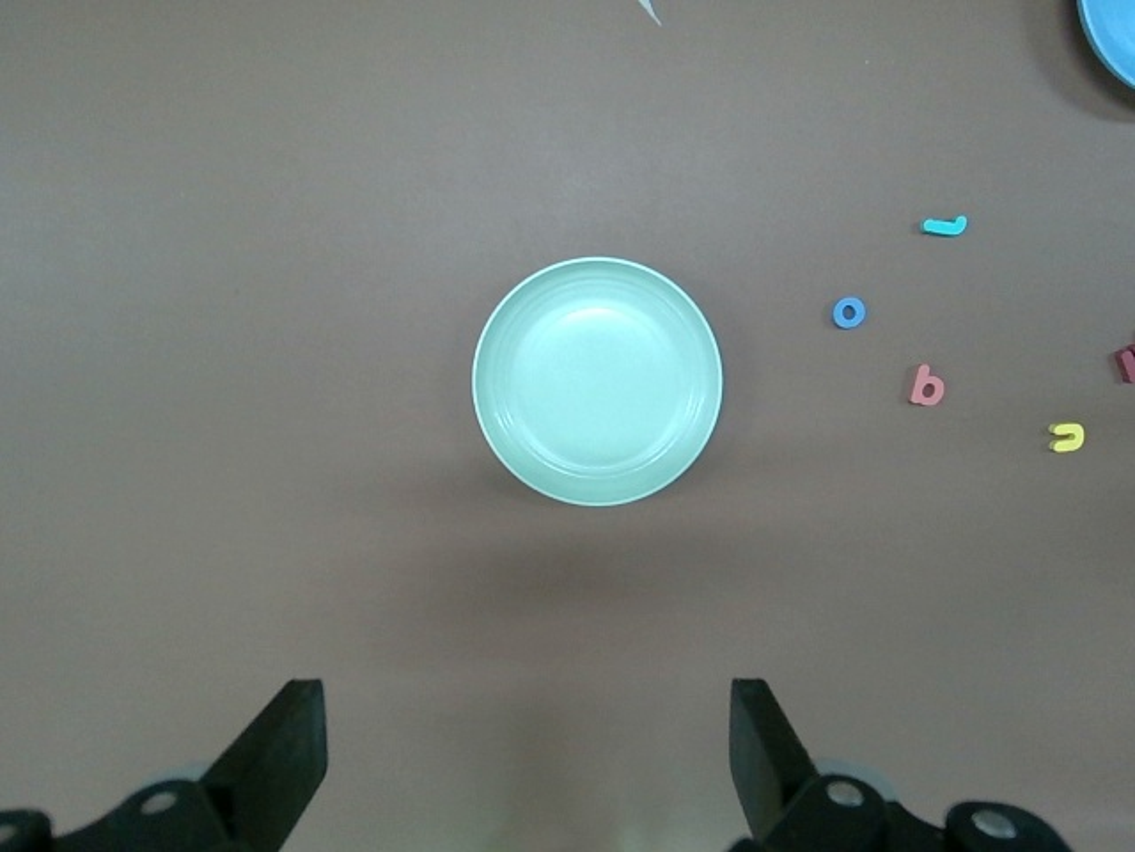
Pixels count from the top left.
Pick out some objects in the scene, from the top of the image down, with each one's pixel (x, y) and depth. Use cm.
blue letter o: [848, 313]; 55.4 cm
mint green plate: [596, 380]; 56.3 cm
pink letter b: [928, 389]; 56.4 cm

